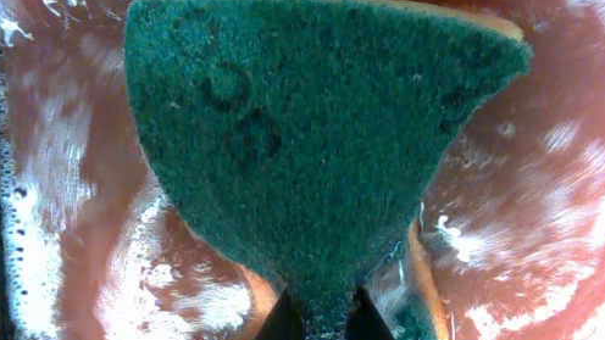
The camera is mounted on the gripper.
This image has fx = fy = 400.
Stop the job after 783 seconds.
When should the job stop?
The job should stop after 783 seconds.

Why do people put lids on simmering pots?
To keep heat and steam in

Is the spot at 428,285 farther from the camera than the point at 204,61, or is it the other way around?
spot at 428,285

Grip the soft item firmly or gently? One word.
Firmly

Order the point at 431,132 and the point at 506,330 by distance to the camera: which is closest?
point at 431,132

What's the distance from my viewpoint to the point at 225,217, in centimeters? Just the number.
7.8

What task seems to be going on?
Wiping or scrubbing a surface

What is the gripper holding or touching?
The dark gripper tips at the bottom appear to be pinching a green, fuzzy-looking piece of material.

